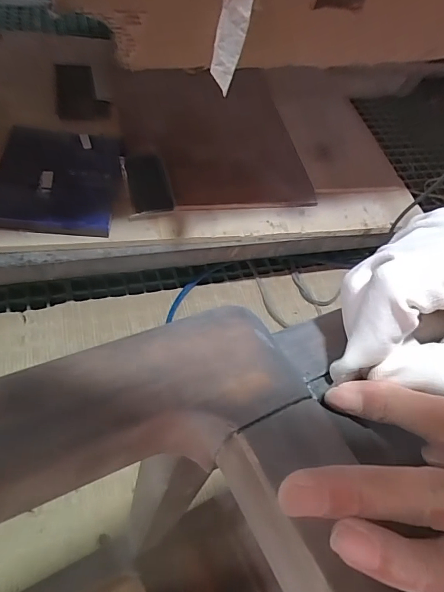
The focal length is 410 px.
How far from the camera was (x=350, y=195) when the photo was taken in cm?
100.1

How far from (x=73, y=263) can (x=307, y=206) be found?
20.78 inches

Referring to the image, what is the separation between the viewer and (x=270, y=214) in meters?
0.919

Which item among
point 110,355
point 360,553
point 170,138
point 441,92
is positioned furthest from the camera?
point 441,92

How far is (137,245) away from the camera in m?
0.825

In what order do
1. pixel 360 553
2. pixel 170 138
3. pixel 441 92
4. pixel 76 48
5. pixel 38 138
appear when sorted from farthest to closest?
pixel 441 92 > pixel 76 48 > pixel 170 138 > pixel 38 138 > pixel 360 553

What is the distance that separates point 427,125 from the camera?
1.592 meters

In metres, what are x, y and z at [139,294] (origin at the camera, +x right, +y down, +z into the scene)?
(-0.191, -0.003, 0.955)

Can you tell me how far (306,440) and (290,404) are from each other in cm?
1.5

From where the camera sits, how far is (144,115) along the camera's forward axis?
0.984 m

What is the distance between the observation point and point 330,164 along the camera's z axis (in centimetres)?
107.0

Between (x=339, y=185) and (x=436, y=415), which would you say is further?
(x=339, y=185)

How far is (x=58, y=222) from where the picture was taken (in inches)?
31.07

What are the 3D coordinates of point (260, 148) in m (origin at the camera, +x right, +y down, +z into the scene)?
(0.094, -0.361, 1.024)

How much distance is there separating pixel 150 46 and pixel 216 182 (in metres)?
0.451

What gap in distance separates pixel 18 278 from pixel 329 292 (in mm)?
699

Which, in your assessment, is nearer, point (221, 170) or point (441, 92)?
point (221, 170)

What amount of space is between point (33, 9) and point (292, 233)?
64.64 inches

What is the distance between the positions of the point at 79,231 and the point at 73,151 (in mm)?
216

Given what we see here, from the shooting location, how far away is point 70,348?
0.850 meters

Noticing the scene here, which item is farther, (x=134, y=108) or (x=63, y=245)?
(x=134, y=108)

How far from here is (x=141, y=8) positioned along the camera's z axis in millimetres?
475

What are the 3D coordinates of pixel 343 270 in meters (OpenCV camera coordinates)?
(0.323, -0.068, 1.100)
